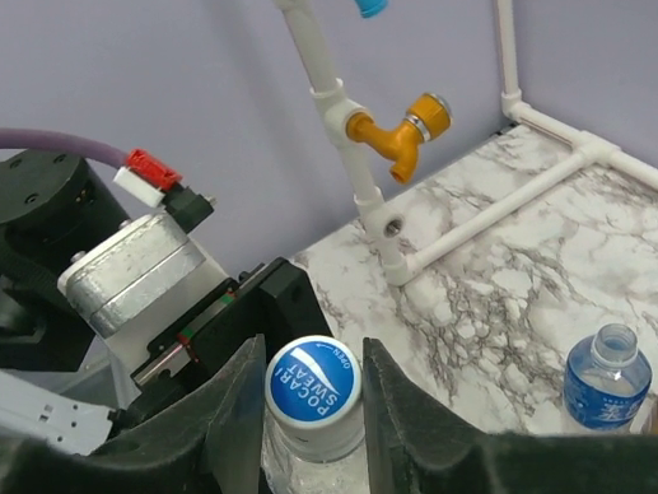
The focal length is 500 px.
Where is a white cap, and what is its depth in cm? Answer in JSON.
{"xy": [313, 388], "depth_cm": 14.8}
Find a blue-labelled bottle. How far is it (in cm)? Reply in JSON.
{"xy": [607, 380], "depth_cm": 38.8}
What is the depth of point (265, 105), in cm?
69.5
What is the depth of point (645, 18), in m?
0.586
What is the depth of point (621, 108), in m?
0.694
